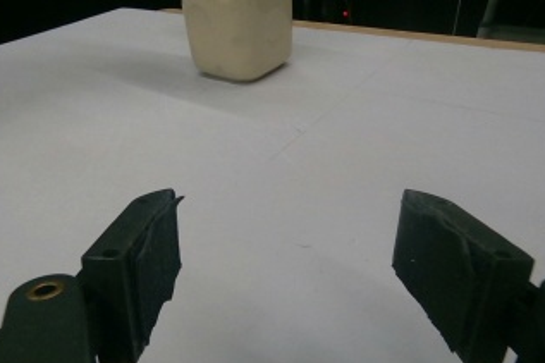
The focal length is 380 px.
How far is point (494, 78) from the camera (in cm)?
31.4
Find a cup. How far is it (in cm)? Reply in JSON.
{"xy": [238, 35], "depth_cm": 31.1}
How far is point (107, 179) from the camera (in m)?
0.240
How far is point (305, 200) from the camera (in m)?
0.208
